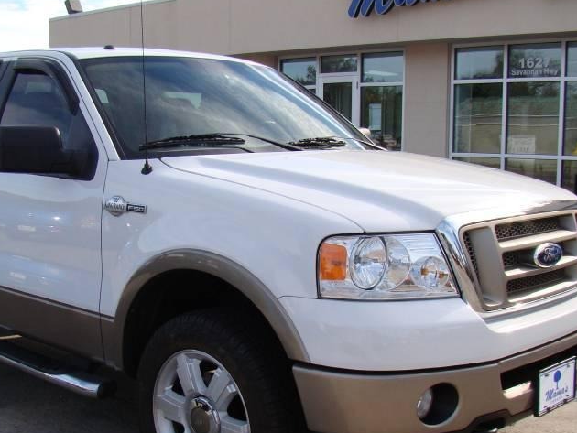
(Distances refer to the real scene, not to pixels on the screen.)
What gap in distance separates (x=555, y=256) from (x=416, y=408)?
1.04 meters

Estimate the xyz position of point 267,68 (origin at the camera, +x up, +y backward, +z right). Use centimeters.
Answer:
(91, -514, -13)

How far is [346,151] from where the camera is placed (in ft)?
13.8

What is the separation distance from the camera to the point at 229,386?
3.18m

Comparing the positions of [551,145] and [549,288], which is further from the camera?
[551,145]

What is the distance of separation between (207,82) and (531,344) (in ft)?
7.13

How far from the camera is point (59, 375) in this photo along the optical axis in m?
3.85

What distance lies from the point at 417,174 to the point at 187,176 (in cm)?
101

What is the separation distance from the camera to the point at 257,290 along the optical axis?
9.86 feet

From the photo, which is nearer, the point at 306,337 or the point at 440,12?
the point at 306,337

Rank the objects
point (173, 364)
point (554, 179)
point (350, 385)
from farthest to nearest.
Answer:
point (554, 179) > point (173, 364) > point (350, 385)

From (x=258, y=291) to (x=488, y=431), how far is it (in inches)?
39.7

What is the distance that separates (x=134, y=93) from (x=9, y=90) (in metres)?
0.95

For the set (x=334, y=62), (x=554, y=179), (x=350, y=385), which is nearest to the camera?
(x=350, y=385)

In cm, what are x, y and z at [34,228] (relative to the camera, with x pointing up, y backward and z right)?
(-6, -402, -126)

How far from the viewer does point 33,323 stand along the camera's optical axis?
13.4 feet

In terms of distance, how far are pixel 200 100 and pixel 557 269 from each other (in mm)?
1897

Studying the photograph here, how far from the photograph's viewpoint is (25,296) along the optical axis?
4.10 meters

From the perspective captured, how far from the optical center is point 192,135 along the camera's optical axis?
3903mm

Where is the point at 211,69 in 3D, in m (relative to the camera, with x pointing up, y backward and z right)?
(0.80, -4.54, -0.42)

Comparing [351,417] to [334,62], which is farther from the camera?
[334,62]

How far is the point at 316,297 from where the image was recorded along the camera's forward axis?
2.90 m

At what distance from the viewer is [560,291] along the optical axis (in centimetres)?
354
